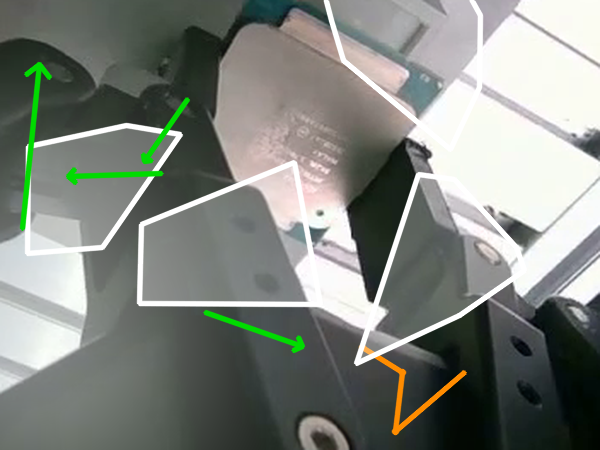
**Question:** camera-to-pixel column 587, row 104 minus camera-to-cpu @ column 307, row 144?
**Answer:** about 6.3 cm

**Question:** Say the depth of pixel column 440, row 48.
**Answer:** about 18.6 cm

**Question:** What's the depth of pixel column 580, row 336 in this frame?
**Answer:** about 11.1 cm

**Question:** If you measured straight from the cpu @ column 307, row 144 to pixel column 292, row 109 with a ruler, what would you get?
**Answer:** about 0.9 cm

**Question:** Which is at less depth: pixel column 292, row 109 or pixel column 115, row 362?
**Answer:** pixel column 115, row 362

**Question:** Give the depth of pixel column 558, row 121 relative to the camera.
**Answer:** about 21.2 cm

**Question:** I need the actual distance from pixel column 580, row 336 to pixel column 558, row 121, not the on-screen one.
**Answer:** about 11.8 cm

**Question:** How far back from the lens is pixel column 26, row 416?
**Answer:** about 6.1 cm

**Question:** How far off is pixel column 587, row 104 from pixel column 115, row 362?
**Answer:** about 18.1 cm

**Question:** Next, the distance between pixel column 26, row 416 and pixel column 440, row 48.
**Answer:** about 15.5 cm

